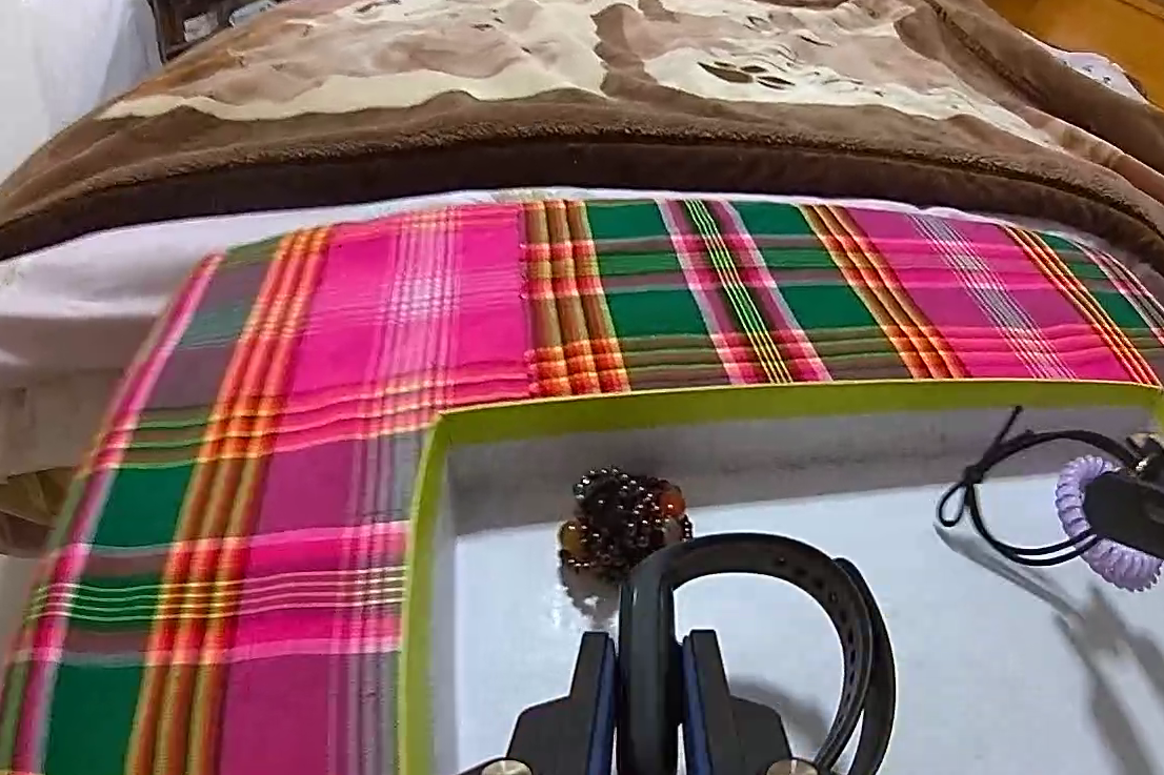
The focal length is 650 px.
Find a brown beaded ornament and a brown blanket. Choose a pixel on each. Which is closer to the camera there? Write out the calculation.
Brown beaded ornament: at (628, 516), depth ≈ 16.1 cm
Brown blanket: at (750, 70), depth ≈ 74.6 cm
Compare the depths: 16.1 < 74.6
Closer: brown beaded ornament
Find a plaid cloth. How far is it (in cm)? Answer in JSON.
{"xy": [201, 678], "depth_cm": 14.1}
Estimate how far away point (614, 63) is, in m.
0.729
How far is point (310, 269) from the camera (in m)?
0.259
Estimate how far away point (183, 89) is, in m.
0.509
